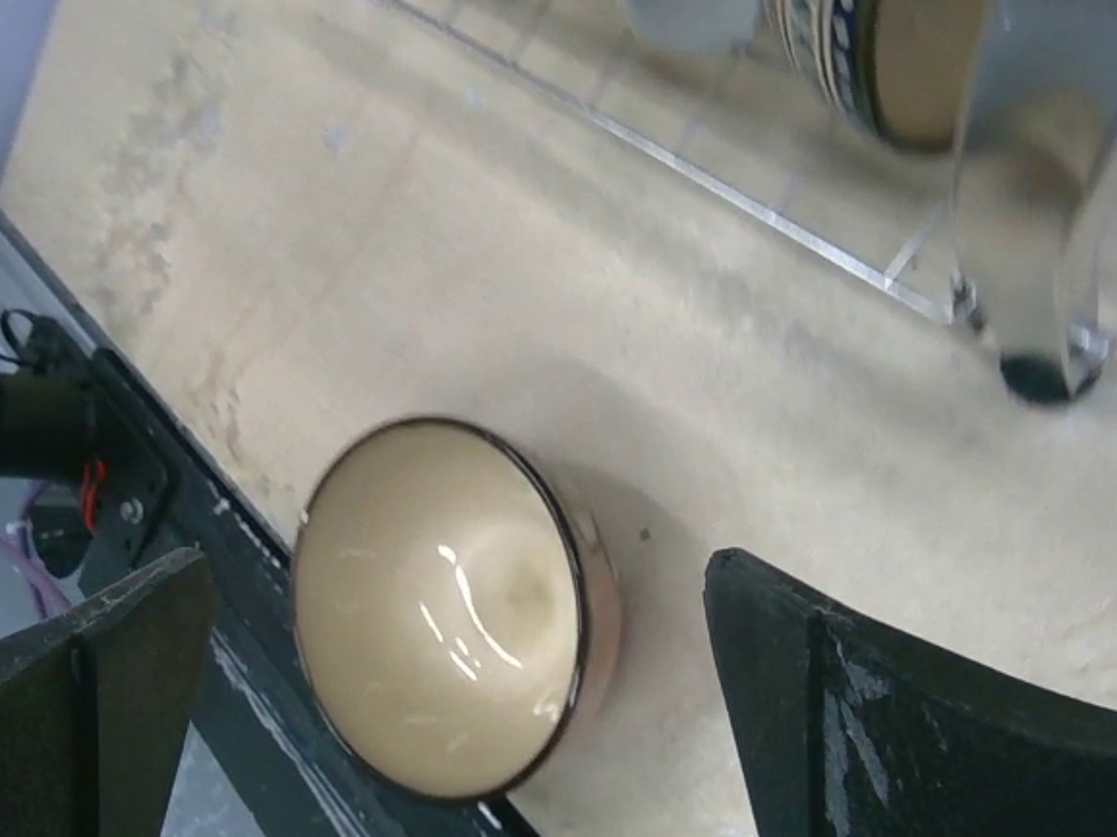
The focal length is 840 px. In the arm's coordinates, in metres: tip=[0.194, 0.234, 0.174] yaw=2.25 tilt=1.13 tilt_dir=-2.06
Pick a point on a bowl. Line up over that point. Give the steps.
Bowl: at (455, 580)
Spot straight below the gripper: (776, 556)
Gap right in the picture: about -0.127 m
Gap up in the picture: about -0.011 m
Picture right, in the arm's axes = (cos(yaw), sin(yaw)) = (cos(2.25), sin(2.25)) = (-0.628, 0.778)
Picture up, in the arm's axes = (-sin(yaw), cos(yaw)) = (-0.778, -0.628)
Move = gap right * picture right + gap up * picture up = -0.127 * (-0.628, 0.778) + (-0.011) * (-0.778, -0.628) = (0.088, -0.092) m
New position = tip + move = (0.194, 0.234) + (0.088, -0.092) = (0.282, 0.142) m
Length of the move = sqrt(0.088^2 + (-0.092)^2) = 0.127 m
Lined up before moving (within 0.02 m)? 0.127 >= 0.02, so no
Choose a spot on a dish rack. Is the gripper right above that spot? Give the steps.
Dish rack: at (853, 198)
Spot straight below the gripper: (776, 556)
Gap right in the picture: about 0.028 m
Gap up in the picture: about 0.113 m
Picture right, in the arm's axes = (cos(yaw), sin(yaw)) = (cos(2.25), sin(2.25)) = (-0.628, 0.778)
Picture up, in the arm's axes = (-sin(yaw), cos(yaw)) = (-0.778, -0.628)
Move = gap right * picture right + gap up * picture up = 0.028 * (-0.628, 0.778) + 0.113 * (-0.778, -0.628) = (-0.105, -0.049) m
New position = tip + move = (0.194, 0.234) + (-0.105, -0.049) = (0.089, 0.185) m
Length of the move = sqrt((-0.105)^2 + (-0.049)^2) = 0.116 m
Lined up (within 0.02 m)? 0.116 >= 0.02, so no
